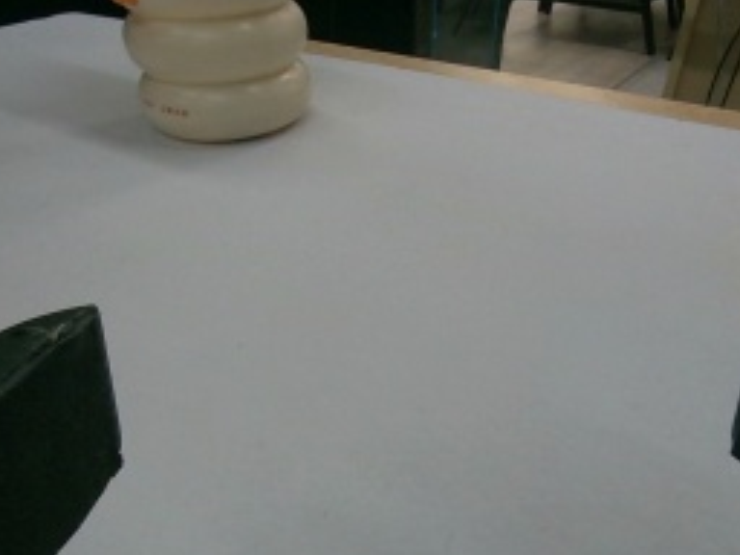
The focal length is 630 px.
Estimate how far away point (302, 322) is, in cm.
22.7
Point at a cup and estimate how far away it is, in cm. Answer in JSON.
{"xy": [218, 65], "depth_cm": 33.0}
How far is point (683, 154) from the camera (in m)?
0.339
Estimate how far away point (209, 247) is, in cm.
27.1
